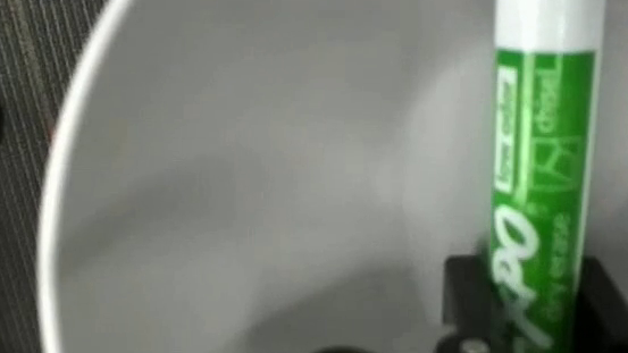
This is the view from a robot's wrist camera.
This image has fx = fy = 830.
Prompt: Tell me which of pixel (315, 173) and pixel (258, 43) is more distant from the lens.
[1] pixel (258, 43)
[2] pixel (315, 173)
Response: 2

Prompt: Give the depth of the slim green-and-white marker at (549, 141) relative to the camera.
[1] 3.7cm
[2] 13.8cm
[3] 7.1cm
Response: 2

Prompt: Depth estimate for the round grey bowl at (274, 107), please.
[1] 13.8cm
[2] 34.1cm
[3] 21.7cm
[4] 8.8cm
Response: 1

Prompt: farther from camera: pixel (80, 212) than pixel (611, 237)?
[1] No
[2] Yes
Response: 1

Prompt: At what distance from the camera does pixel (462, 149) appear?
[1] 11.0cm
[2] 16.6cm
[3] 25.1cm
[4] 7.3cm
Response: 2

Prompt: Give the depth of pixel (534, 244) relative to the camera.
[1] 21.8cm
[2] 14.3cm
[3] 33.0cm
[4] 50.1cm
Response: 2

Prompt: How far back from the lens is pixel (219, 227)?
[1] 23.6cm
[2] 67.1cm
[3] 14.0cm
[4] 39.8cm
Response: 3

